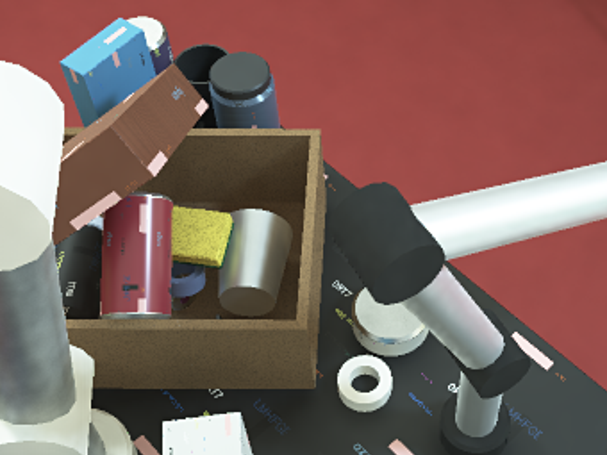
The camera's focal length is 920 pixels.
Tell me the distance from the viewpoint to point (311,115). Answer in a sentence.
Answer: The camera is 2182 millimetres from point (311,115).
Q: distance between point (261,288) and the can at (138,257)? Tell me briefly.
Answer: Estimated: 138 millimetres.
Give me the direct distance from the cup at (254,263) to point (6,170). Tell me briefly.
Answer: 469 millimetres or so.
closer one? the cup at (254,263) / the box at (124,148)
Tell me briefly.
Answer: Looks like the box.
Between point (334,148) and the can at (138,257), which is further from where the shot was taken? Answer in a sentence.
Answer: Point (334,148) lies farther out.
